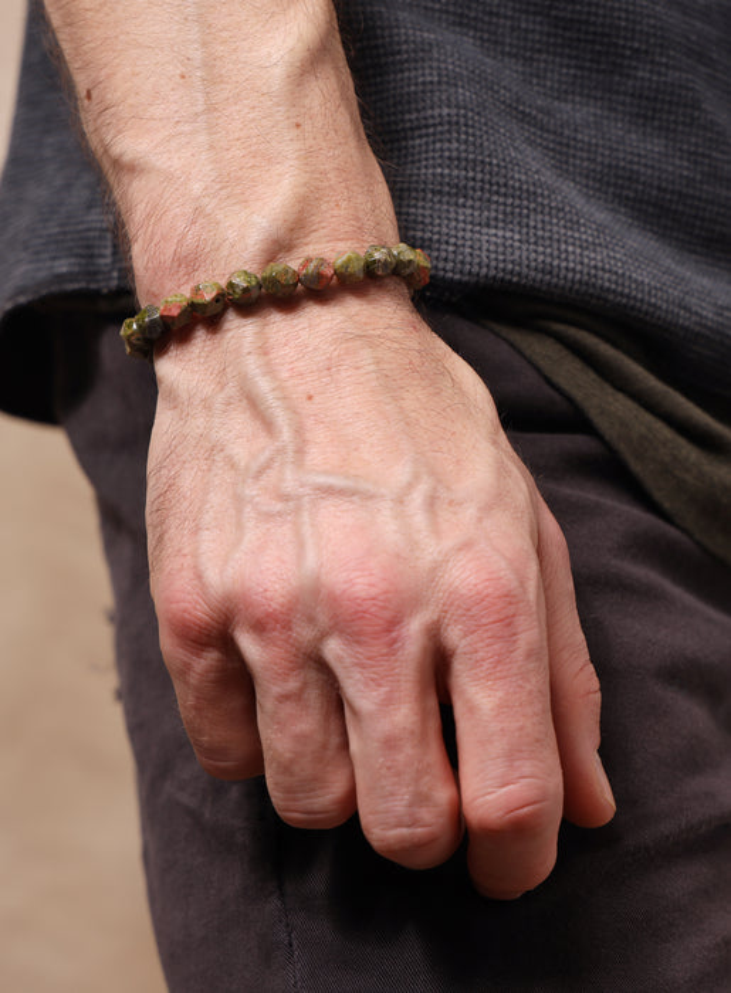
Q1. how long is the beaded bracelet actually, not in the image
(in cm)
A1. 7.0 cm

